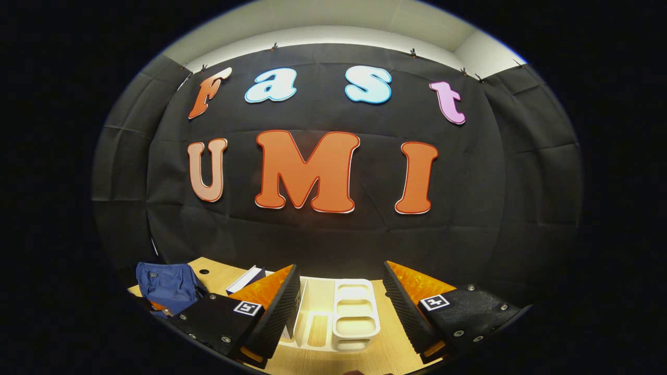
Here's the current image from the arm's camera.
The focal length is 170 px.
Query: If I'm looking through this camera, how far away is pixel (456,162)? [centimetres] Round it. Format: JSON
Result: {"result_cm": 57}
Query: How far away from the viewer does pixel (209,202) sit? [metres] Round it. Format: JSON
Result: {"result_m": 0.61}
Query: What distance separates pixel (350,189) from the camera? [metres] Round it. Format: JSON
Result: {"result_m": 0.58}
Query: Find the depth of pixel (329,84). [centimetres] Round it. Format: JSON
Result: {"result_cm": 53}
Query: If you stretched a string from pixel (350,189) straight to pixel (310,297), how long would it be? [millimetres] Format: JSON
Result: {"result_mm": 434}
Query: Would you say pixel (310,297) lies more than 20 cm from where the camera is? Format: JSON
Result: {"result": true}
